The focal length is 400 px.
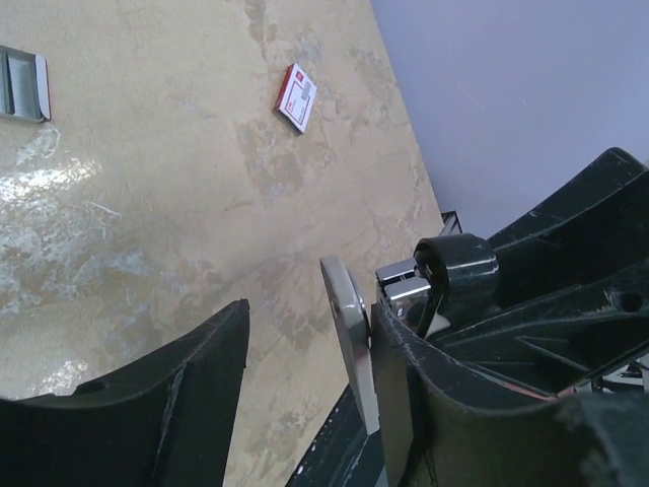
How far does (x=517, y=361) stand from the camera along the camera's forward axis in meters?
0.189

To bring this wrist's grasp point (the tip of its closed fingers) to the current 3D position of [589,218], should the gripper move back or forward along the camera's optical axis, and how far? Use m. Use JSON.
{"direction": "forward", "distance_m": 0.034}

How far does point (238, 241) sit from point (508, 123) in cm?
50.6

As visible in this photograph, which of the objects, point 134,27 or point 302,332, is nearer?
point 134,27

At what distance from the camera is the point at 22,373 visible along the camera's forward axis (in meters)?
0.214

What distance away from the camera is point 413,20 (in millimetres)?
624

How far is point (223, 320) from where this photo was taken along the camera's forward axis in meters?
0.120

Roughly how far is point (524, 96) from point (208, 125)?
0.501m

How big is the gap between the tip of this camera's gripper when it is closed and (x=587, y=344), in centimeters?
13.0

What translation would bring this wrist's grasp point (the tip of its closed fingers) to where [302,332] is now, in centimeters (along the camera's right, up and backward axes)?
(-2.0, -6.1, -24.8)

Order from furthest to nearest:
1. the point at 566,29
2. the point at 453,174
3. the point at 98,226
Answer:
the point at 453,174
the point at 566,29
the point at 98,226

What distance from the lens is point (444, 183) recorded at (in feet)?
2.401

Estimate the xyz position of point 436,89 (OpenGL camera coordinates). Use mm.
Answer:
(177, 263, -659)

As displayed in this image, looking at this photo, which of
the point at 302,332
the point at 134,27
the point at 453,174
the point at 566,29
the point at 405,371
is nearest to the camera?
the point at 405,371

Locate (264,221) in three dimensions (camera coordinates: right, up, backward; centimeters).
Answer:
(-6.3, 2.4, -37.3)

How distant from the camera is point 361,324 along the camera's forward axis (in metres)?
0.140

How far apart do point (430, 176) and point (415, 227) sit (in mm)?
152

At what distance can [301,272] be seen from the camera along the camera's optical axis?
0.406 m

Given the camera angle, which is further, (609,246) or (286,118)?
(286,118)

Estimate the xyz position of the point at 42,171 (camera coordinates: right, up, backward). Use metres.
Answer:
(-0.173, 0.045, -0.233)

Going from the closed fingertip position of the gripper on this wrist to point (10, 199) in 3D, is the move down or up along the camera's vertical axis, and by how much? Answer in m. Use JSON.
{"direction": "up", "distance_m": 0.051}

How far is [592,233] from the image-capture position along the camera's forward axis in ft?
0.610

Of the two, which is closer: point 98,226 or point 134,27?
point 98,226

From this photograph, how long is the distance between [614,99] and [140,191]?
625 mm

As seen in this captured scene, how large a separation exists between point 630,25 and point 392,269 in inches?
23.17

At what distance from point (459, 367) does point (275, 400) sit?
30.1cm

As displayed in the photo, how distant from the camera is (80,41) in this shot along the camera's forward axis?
260 mm
